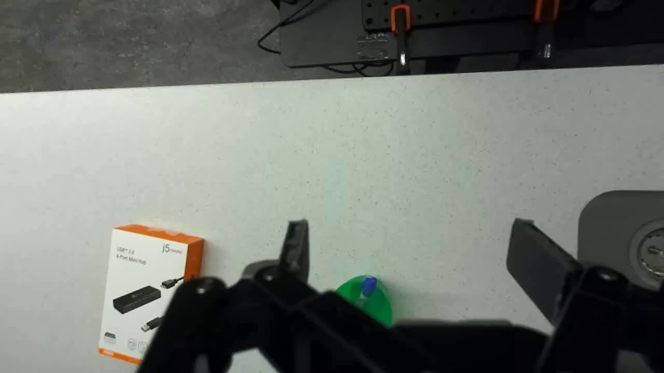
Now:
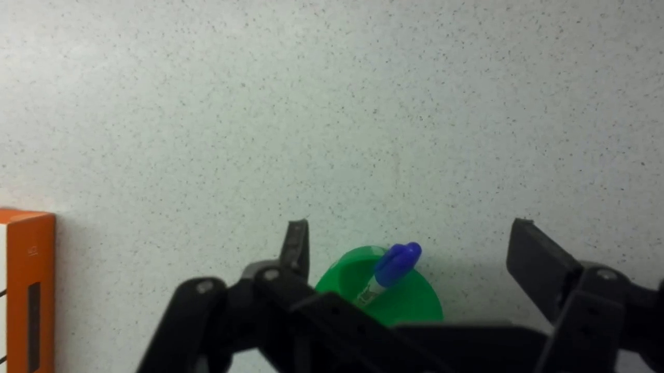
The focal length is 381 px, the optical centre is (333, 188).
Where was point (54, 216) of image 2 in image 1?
[203, 241]
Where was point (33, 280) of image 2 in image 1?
[192, 273]
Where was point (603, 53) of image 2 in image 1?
[501, 183]
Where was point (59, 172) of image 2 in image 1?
[209, 218]
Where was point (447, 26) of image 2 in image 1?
[417, 161]
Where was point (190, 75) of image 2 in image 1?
[281, 174]
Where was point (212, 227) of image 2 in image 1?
hidden
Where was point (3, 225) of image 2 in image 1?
[185, 244]
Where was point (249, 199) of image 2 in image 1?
hidden
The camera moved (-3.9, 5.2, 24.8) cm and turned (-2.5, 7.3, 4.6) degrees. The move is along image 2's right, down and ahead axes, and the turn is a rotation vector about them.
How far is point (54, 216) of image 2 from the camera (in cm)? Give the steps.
Match in image 1: (203, 241)
Lens distortion: small
Corrected for the turn = (203, 241) rotated by (2.5, -7.3, -4.6) degrees = (151, 239)
Shift in x = 151 - 54 = 97 px
Pixels from centre = 151 - 333 = -182 px
Depth = (focal length * move right - pixels from centre * move ahead) / shift = (381 * (-3.9) - (-182) * 24.8) / 97 = (-1485.9 - (-4513.6)) / 97 = 3027.7 / 97 = 31.2 cm
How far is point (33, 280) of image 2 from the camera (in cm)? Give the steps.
Match in image 1: (192, 273)
Lens distortion: small
Corrected for the turn = (192, 273) rotated by (2.5, -7.3, -4.6) degrees = (143, 274)
Shift in x = 143 - 33 = 110 px
Pixels from centre = 143 - 333 = -190 px
Depth = (focal length * move right - pixels from centre * move ahead) / shift = (381 * (-3.9) - (-190) * 24.8) / 110 = (-1485.9 - (-4712)) / 110 = 3226.1 / 110 = 29.3 cm
